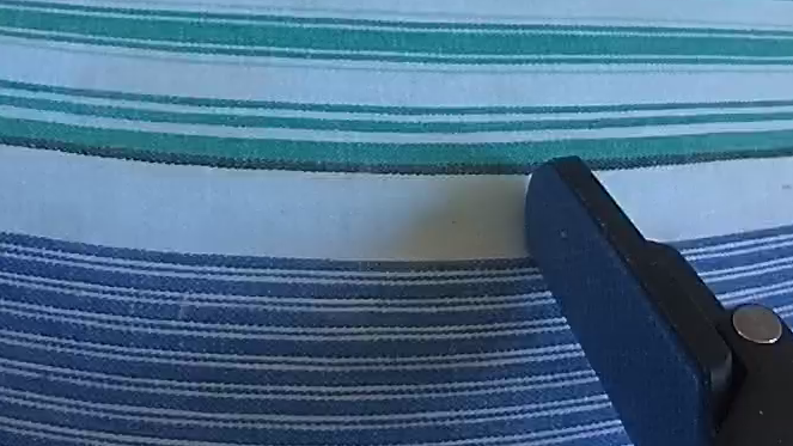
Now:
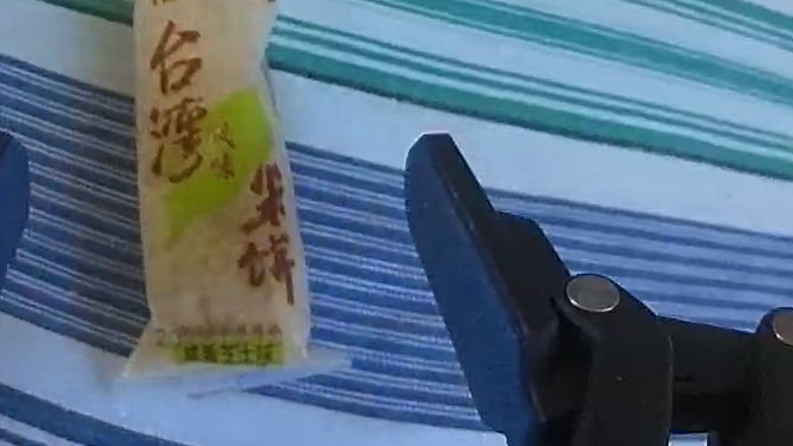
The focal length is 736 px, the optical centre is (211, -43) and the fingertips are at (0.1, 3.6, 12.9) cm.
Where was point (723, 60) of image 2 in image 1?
[734, 31]
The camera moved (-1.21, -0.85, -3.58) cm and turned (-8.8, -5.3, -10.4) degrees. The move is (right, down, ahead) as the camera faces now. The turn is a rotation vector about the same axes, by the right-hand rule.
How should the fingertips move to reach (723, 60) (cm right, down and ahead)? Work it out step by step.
Same point in image 1: (734, 31)
Lens distortion: too large to triangulate
Estimated depth ≈ 15.2 cm
Right of the camera ≈ 12.9 cm
Down from the camera ≈ 2.6 cm
From the fingertips = (right, down, depth) − fingertips = (12.9, 2.6, 15.2) − (0.1, 3.6, 12.9) = (12.8, -1.0, 2.3) cm
Is that point where the fingertips would close? no
